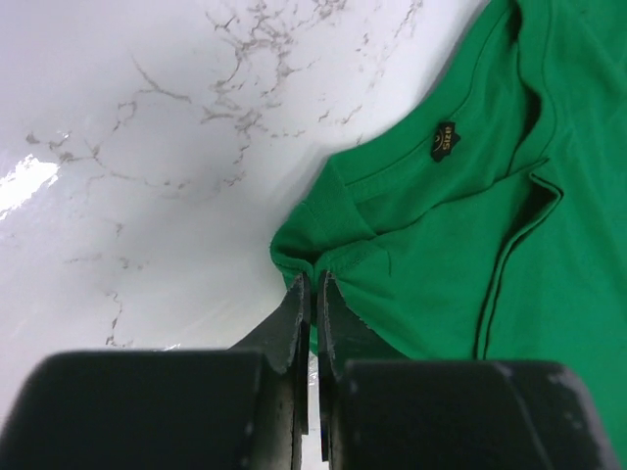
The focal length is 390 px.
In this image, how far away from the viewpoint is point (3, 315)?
0.123 metres

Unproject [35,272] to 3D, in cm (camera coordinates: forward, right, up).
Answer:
(12.6, -9.4, -1.2)

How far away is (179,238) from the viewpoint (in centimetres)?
14.5

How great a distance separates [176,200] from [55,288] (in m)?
0.050

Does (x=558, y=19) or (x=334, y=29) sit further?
(x=558, y=19)

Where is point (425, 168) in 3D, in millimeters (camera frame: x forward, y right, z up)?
(191, 53, 34)

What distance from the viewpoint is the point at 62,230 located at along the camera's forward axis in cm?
12.7

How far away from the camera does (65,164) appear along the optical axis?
0.409 ft

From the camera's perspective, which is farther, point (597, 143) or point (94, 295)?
point (597, 143)

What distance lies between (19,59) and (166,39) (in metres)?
0.044

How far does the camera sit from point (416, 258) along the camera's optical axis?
19.6 cm

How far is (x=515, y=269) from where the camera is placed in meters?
0.237

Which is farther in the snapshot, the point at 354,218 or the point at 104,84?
the point at 354,218

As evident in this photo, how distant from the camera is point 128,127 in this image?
0.131m

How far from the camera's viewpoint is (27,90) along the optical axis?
0.384 ft

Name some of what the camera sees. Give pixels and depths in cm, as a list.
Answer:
- green cloth (431, 245): 19.9 cm

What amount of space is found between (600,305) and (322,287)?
0.275m

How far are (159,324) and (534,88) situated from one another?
22.5cm
